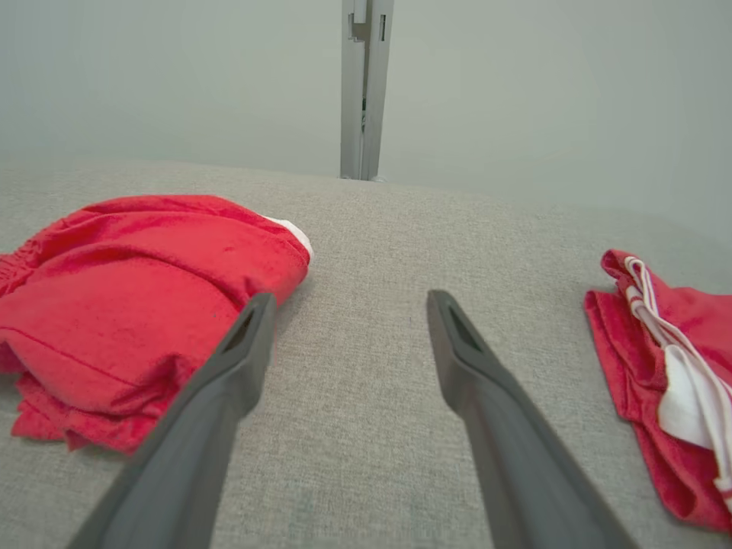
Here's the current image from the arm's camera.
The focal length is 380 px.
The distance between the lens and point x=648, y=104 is 58.4cm.
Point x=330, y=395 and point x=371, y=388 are 2.3cm apart.
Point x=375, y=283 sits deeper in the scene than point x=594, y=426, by 7.0cm.
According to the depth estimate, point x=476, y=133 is 65.1cm from the camera.
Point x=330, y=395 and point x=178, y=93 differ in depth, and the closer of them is point x=330, y=395.
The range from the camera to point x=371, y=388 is 20.5cm.
